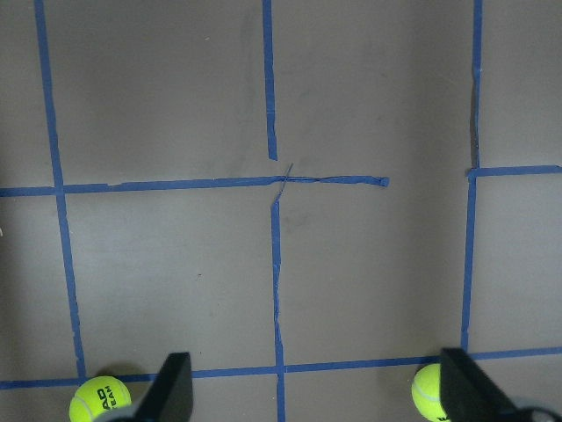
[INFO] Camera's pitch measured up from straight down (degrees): 9 degrees
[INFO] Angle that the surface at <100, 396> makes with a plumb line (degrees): 40 degrees
